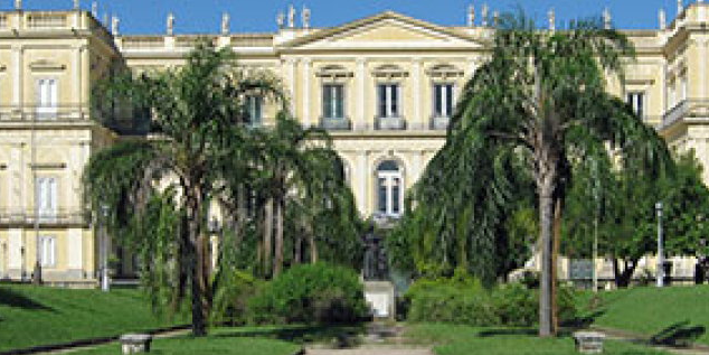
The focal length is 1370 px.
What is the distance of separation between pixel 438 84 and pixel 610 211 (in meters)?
44.9

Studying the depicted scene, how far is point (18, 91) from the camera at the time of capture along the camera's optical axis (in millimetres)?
69568

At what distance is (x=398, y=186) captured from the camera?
72.0 m

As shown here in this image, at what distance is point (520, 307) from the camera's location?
37.3m

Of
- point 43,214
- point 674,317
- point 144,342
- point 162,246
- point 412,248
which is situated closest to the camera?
point 144,342

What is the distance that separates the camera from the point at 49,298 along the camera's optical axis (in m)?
38.7

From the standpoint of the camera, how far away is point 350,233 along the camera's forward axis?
49538mm

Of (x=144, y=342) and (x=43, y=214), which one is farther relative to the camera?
(x=43, y=214)

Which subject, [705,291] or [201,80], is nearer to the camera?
[201,80]

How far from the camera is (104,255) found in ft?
161

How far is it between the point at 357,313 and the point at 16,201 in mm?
33093

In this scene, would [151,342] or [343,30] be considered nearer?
[151,342]

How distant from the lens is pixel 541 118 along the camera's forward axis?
27.5 m

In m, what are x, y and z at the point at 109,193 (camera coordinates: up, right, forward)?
(-0.32, -5.06, 28.45)

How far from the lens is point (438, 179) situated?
2842cm

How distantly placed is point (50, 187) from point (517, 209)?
4409 centimetres

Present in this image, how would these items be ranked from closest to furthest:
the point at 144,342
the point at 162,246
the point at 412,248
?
1. the point at 144,342
2. the point at 162,246
3. the point at 412,248

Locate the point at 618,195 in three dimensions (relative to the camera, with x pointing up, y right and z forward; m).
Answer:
(-0.37, 5.51, 28.44)

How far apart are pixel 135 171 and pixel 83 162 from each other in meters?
40.3

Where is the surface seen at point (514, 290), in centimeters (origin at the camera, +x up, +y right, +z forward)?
(-311, 442, 3770)

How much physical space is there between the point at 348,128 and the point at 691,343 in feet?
145

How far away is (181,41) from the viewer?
7449cm

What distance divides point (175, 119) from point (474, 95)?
20.6 ft
